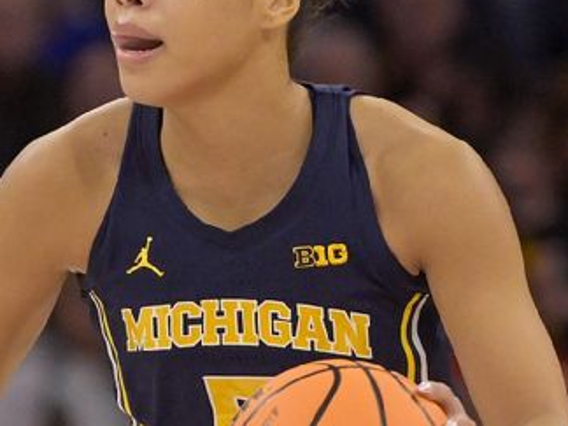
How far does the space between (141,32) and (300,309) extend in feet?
1.67

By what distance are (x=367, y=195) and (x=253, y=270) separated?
0.77ft

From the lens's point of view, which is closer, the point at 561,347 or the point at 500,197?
the point at 500,197

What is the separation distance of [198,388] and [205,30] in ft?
1.89

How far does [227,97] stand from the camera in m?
8.30

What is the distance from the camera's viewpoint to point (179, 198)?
834 centimetres

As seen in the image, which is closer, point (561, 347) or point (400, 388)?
point (400, 388)

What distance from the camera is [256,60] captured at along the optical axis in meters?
8.33

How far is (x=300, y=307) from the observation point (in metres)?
8.06

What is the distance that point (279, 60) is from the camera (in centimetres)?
844

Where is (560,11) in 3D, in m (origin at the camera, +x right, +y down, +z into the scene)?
(1.13, -0.82, 20.69)

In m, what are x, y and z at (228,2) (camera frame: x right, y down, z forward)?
(-0.09, -0.34, 8.12)

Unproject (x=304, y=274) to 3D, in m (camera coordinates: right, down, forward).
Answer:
(0.03, 0.10, 8.10)

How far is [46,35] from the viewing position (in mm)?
18733

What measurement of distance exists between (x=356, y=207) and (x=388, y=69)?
1049 centimetres

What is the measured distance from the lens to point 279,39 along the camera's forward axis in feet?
27.7

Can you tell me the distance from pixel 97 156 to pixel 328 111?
0.40 meters

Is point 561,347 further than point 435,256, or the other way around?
point 561,347

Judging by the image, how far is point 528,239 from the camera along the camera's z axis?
1736cm

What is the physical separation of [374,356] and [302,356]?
0.54 feet

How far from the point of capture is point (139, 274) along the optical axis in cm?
825
